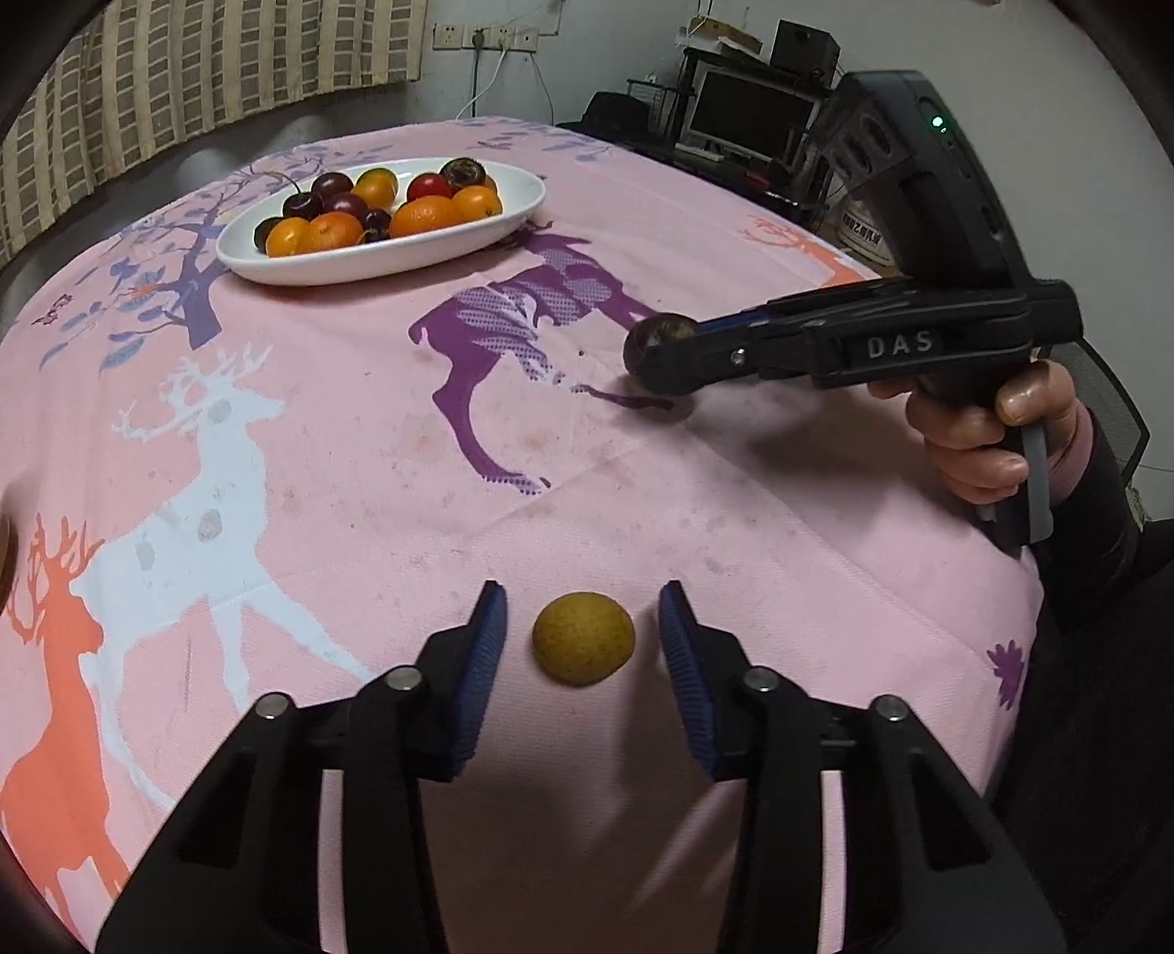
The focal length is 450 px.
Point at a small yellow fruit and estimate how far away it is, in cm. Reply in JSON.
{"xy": [582, 636], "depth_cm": 11.0}
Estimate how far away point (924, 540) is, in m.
0.164
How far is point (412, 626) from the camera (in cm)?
12.3
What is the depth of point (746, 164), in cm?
116.5
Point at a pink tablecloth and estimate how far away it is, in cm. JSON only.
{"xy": [734, 514], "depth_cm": 16.4}
